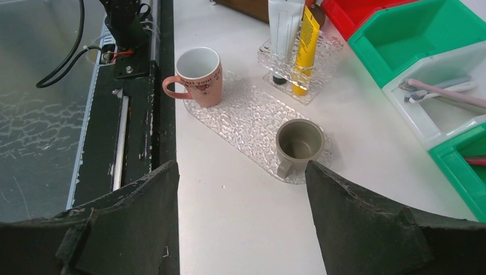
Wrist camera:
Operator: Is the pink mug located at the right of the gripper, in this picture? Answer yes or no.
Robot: No
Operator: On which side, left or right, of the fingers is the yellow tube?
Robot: Right!
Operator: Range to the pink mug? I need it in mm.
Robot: About 401 mm.
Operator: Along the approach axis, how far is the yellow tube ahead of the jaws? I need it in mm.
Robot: 235 mm from the fingertips.
